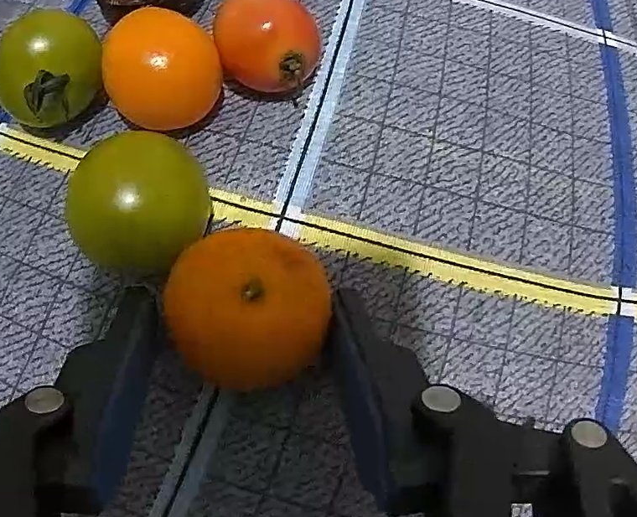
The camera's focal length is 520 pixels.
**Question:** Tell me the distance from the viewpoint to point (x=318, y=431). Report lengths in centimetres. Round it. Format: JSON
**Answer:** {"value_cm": 12}

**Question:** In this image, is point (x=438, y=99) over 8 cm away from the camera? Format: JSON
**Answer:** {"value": true}

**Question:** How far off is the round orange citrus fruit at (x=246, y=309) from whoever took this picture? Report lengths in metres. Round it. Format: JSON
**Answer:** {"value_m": 0.10}

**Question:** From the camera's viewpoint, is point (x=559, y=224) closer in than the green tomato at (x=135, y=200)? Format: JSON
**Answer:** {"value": false}

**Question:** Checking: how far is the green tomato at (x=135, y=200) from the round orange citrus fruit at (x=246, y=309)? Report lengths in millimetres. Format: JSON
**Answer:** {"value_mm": 35}

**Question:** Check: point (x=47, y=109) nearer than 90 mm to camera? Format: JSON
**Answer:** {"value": false}

